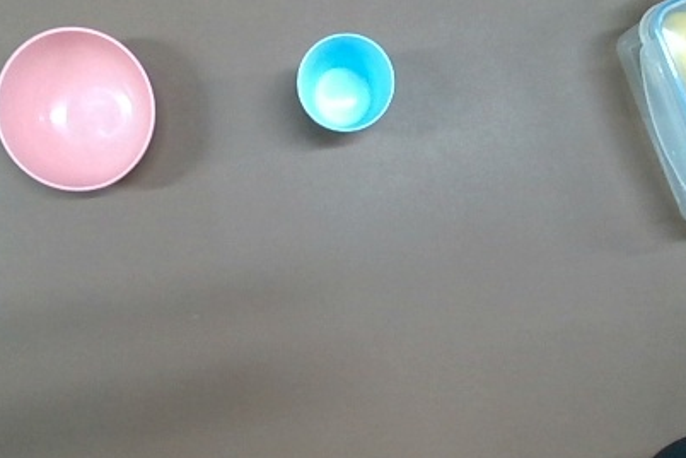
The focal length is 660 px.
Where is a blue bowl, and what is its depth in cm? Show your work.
Pixel: (343, 76)
Edges: (311, 48), (379, 115)
Size in the image = √((379 - 311)² + (115 - 48)²) = 95 px
Actual size ≈ 8.1 cm
Distance from the camera = focal length × actual size / size in the image = 660 × 8.1 / 95 = 56.3 cm
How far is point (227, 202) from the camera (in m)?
0.610
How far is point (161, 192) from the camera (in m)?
0.608
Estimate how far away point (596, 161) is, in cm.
60.8
